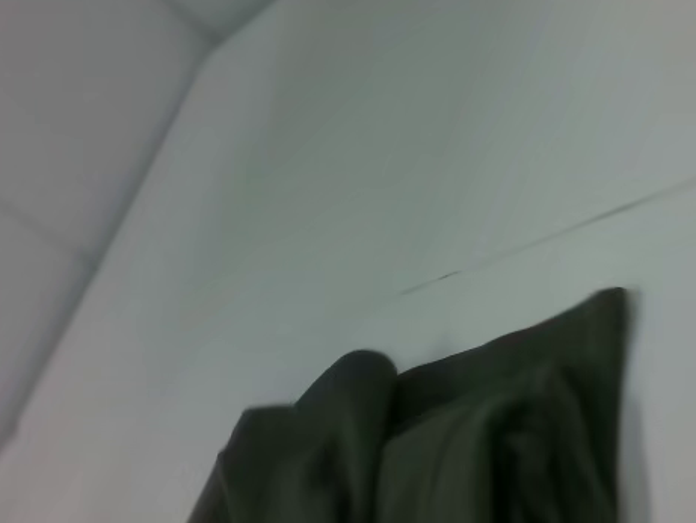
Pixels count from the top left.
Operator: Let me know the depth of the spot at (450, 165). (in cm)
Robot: 58.0 centimetres
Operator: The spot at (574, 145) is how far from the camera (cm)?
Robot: 49.2 centimetres
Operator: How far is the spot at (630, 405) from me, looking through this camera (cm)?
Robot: 36.1 centimetres
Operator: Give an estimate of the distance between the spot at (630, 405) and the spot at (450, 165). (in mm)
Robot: 254 millimetres
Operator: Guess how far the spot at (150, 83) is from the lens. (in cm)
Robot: 116.9 centimetres
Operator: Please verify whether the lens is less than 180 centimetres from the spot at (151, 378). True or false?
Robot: true
